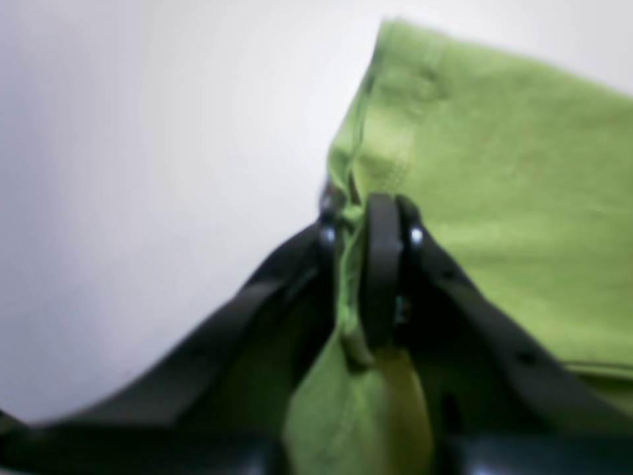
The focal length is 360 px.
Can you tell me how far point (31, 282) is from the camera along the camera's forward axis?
155 millimetres

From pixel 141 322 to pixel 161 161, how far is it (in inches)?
2.57

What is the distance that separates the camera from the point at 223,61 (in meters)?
0.163

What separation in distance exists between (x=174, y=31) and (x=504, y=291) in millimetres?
180

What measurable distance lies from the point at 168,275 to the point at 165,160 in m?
0.048

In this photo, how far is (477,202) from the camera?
0.132m

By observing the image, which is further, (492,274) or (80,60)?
(80,60)

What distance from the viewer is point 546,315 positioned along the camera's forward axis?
122 mm

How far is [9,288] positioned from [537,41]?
9.56 inches

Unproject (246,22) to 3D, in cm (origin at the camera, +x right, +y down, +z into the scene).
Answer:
(-3.1, -9.7, 16.7)

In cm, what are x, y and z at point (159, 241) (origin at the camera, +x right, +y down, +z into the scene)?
(-6.1, 0.2, 15.1)

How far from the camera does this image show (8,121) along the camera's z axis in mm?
174

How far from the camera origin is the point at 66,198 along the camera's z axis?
16.1 centimetres

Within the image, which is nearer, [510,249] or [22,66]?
[510,249]

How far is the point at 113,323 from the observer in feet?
0.477

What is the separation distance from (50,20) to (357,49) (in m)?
0.147

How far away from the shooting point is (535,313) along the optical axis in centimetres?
12.3

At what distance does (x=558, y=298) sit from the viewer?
12.3 centimetres

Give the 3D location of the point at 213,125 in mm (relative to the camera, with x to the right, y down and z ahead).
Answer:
(-42, -47, 157)

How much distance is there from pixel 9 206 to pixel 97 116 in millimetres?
51
